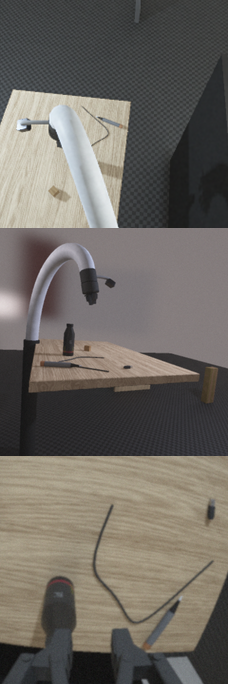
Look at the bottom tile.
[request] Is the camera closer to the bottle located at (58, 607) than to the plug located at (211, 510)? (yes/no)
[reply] yes
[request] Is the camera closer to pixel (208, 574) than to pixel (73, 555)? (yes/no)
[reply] no
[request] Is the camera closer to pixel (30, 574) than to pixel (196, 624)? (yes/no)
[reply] yes
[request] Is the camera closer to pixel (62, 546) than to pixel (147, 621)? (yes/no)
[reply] yes
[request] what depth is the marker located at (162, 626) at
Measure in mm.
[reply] It's 420 mm away.
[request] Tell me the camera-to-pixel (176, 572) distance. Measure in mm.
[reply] It's about 398 mm away.
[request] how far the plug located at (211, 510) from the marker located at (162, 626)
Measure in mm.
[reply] 234 mm or so.
